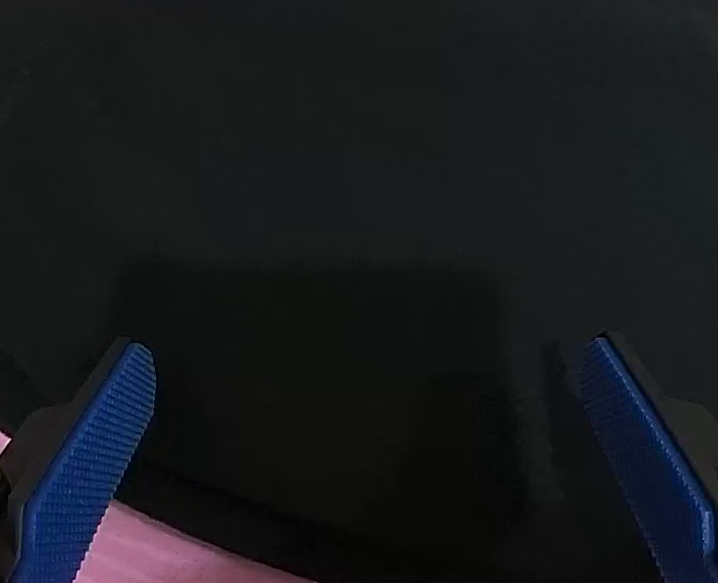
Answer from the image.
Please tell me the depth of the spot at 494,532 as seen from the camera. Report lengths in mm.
124 mm
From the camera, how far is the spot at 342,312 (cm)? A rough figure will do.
14 cm
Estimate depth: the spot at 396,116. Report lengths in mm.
166 mm
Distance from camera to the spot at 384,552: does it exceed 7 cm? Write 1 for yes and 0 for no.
1
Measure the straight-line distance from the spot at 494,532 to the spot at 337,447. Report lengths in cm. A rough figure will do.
4 cm
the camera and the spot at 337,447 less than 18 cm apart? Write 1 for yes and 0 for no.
1
